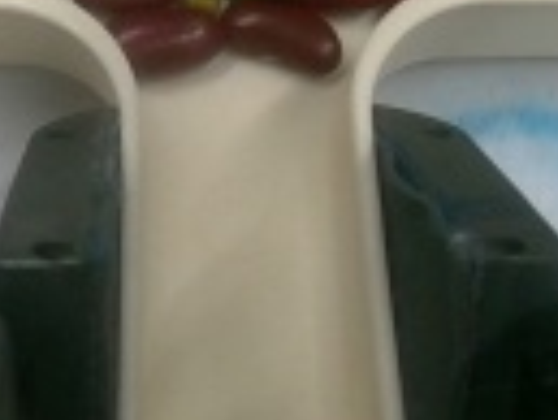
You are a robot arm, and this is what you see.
### distance camera the surface at [525, 110]
Answer in a sentence.
The surface at [525, 110] sits 11.9 cm from the camera.

### I'd like to know which is nearer the camera: the surface at [266, 322] or the surface at [105, 339]. Answer in a sentence.
The surface at [266, 322] and the surface at [105, 339] differ in depth, and the closer of them is the surface at [105, 339].

### Which of the surface at [434, 231] or the point at [257, 383] is the shorter distance from the camera? Answer in a sentence.
Measured from the camera, the closer of the surface at [434, 231] and the point at [257, 383] is the surface at [434, 231].

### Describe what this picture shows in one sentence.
Shiny, dark red, bean-like objects sit at the top end of a smooth cream-coloured channel with raised edges, with a dark gripper jaw on either side.

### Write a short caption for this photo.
Dark red beans at a cream channel

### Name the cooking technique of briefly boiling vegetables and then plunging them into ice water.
Blanching

### is the surface at [118, 75] closer than 23 cm to the camera
Yes

